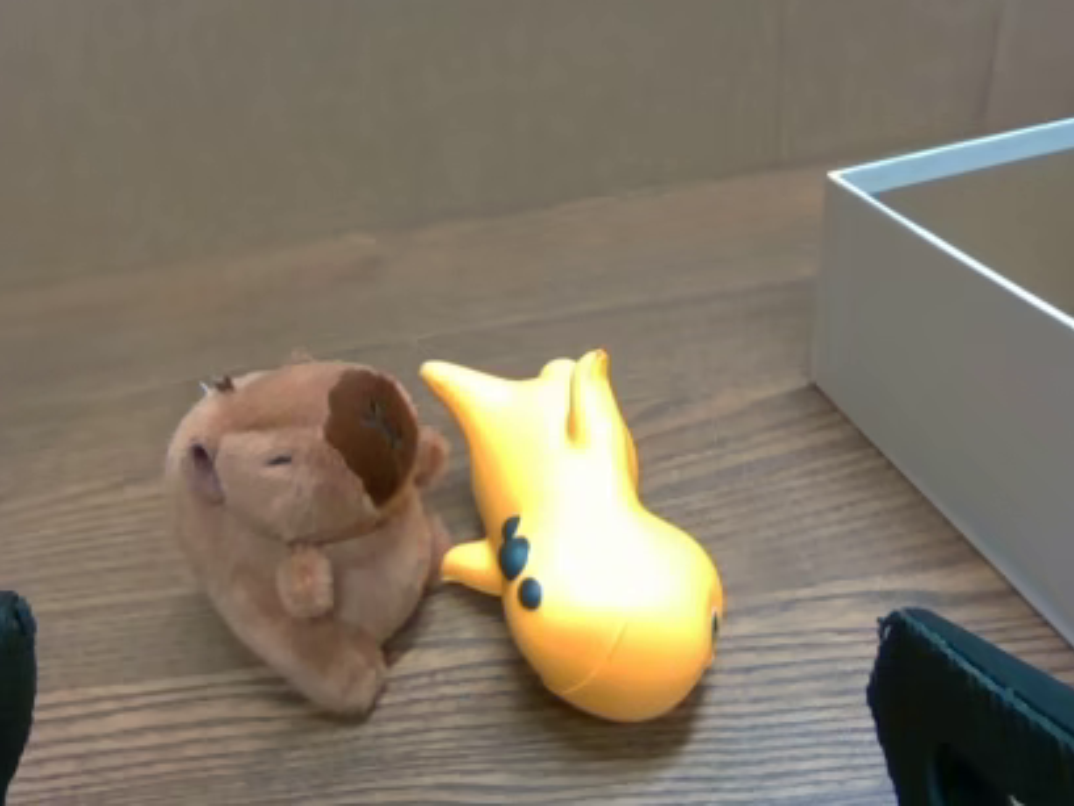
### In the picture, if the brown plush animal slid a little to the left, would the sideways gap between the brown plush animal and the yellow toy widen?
yes

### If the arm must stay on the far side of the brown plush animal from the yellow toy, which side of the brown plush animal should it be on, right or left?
left

